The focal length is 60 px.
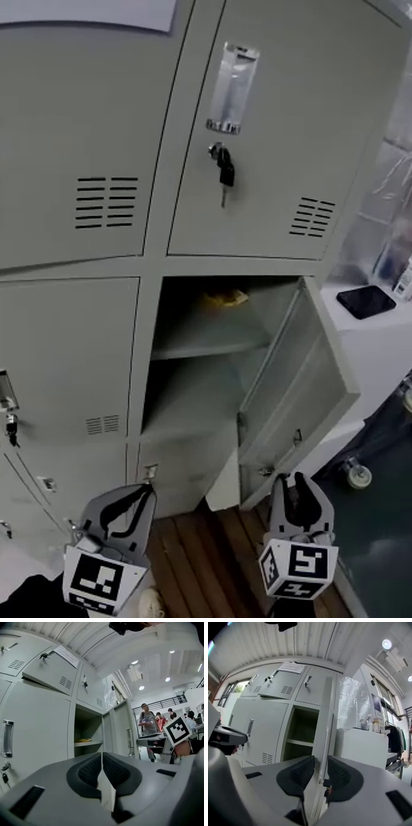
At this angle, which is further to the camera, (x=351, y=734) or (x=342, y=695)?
(x=342, y=695)

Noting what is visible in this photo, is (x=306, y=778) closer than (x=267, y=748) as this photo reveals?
Yes

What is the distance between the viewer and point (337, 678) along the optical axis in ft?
1.502

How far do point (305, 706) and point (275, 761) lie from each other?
1.213 feet

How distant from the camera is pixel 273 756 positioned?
312 millimetres

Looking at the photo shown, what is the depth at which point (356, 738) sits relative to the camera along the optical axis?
0.942 feet

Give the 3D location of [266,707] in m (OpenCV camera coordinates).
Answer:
(-0.290, -0.106, 0.374)

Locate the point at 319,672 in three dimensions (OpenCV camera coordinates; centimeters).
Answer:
(7.1, -48.0, 46.9)

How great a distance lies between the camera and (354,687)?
0.532 m

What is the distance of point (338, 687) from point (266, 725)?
584 millimetres

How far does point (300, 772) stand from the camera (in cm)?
7.3

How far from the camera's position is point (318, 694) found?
1.333 feet

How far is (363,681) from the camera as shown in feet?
3.794

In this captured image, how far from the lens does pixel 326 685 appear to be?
0.137 metres

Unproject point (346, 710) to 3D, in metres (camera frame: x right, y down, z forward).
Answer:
(0.310, -0.119, 0.465)

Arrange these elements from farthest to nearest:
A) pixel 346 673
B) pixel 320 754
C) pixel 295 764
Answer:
1. pixel 346 673
2. pixel 320 754
3. pixel 295 764

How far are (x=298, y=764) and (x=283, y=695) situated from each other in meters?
0.430

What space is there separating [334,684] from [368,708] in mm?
453

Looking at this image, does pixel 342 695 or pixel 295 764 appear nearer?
pixel 295 764

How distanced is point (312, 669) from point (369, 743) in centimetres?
75.1

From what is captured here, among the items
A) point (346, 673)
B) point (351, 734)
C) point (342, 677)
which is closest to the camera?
point (351, 734)

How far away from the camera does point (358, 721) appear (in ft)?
1.466

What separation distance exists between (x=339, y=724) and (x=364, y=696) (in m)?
0.528
